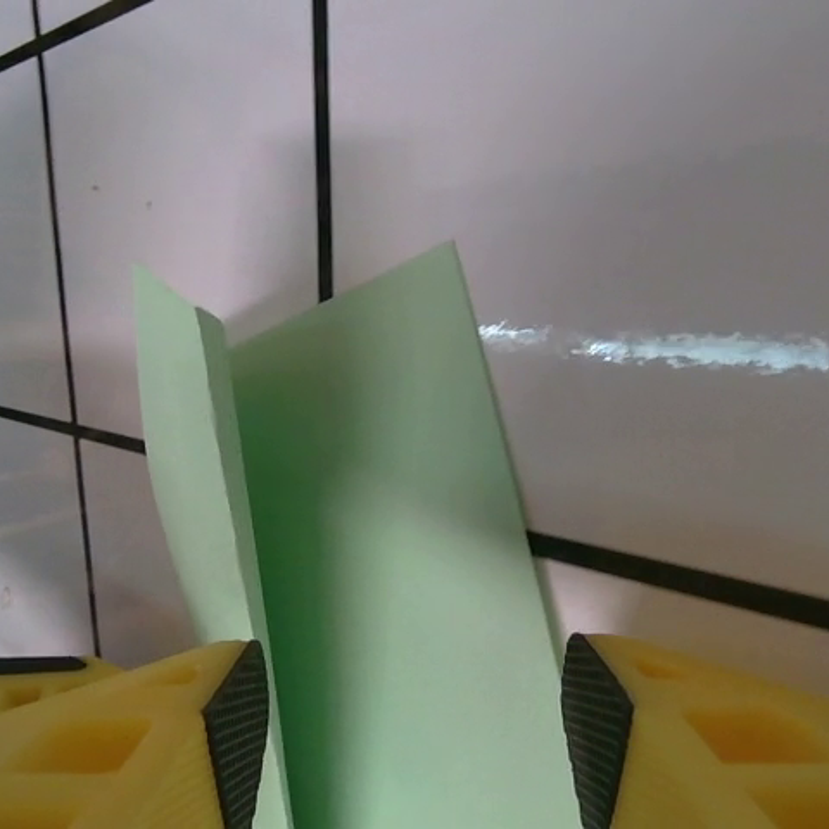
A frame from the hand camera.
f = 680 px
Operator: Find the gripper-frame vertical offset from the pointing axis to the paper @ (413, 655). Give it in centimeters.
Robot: down by 2.1
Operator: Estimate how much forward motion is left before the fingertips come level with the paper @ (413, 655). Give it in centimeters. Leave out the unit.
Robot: 2.4
